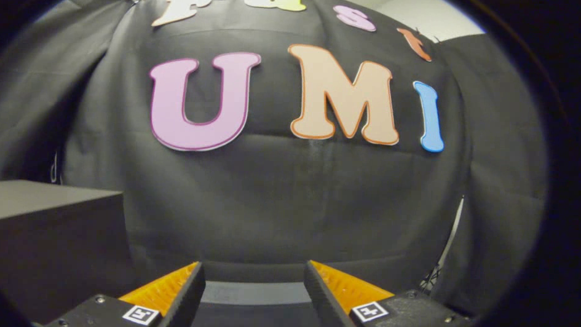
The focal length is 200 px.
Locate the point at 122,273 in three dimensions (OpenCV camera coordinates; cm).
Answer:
(-25.3, 19.1, 18.0)

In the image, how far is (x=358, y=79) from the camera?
0.498 meters

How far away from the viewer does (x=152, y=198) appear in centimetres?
41.3

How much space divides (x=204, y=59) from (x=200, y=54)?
28 mm

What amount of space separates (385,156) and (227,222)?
0.471 m

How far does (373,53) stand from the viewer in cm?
52.4

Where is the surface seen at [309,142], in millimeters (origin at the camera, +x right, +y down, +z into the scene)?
(46, -57, 480)

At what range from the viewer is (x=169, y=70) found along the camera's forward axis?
408 mm

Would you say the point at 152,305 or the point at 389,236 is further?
the point at 389,236

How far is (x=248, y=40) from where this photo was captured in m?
0.441

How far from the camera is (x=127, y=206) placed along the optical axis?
1.298 ft

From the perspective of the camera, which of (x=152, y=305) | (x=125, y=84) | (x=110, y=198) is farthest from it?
(x=125, y=84)

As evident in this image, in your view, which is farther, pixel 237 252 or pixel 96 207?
pixel 237 252

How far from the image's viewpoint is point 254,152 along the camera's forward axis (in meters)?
0.456

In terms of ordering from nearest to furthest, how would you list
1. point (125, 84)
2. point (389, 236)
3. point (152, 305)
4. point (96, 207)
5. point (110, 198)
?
point (152, 305) < point (96, 207) < point (110, 198) < point (125, 84) < point (389, 236)

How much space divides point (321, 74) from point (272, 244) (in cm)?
51.8

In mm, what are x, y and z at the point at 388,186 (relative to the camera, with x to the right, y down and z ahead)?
(289, 68, 535)

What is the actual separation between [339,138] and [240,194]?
0.951 ft

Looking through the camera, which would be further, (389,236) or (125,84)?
(389,236)

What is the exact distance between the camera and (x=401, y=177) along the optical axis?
21.46 inches

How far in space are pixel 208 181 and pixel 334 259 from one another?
0.421 metres

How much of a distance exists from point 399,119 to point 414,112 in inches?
3.70

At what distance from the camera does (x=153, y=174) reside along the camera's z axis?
41.5 centimetres
